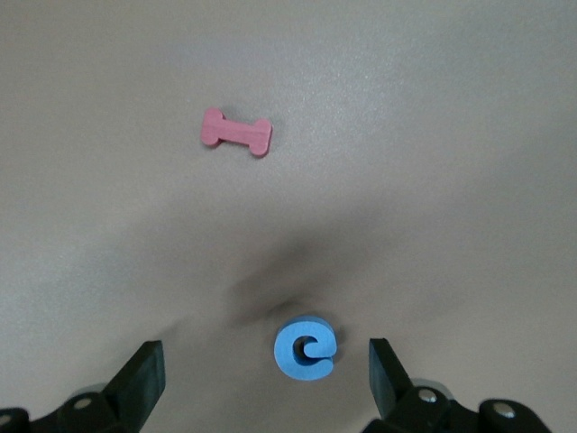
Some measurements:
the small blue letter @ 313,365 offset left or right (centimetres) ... 2.2 to the right
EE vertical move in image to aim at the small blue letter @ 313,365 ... down
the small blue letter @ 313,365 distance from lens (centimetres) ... 17.4
